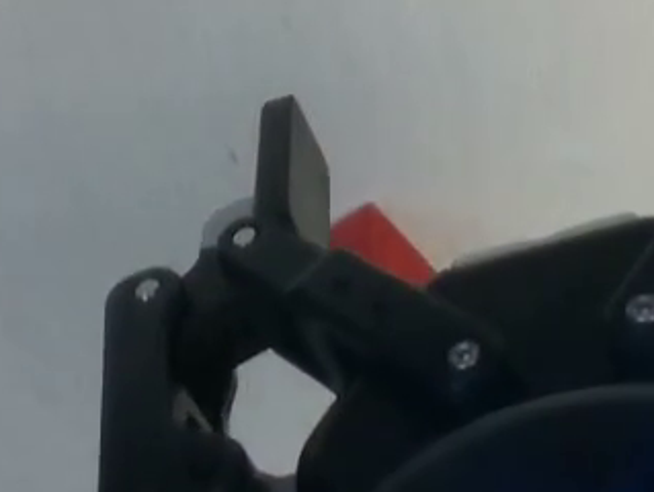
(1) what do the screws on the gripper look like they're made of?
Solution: they look like shiny silver metal.
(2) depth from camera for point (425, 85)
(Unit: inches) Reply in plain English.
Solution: Point (425, 85) lies at roughly 18.9 inches from the camera.
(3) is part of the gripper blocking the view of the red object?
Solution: yes, the dark gripper covers part of it.
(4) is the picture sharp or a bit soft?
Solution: it's a bit soft and blurry, without much fine detail.
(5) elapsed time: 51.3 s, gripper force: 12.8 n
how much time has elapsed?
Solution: 51.3 s have elapsed.
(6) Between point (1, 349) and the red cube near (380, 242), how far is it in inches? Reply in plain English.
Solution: The Euclidean distance from the red cube near (380, 242) to point (1, 349) measures 7.4 inches.
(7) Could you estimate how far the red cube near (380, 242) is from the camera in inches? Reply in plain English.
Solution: Relative to the camera, the red cube near (380, 242) sits at a depth of 19.8 inches.
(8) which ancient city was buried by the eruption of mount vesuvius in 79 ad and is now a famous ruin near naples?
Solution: pompeii
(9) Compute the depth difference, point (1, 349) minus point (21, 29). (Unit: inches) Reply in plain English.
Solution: The difference in camera distance, point (1, 349) minus point (21, 29), is 4.1 inches.
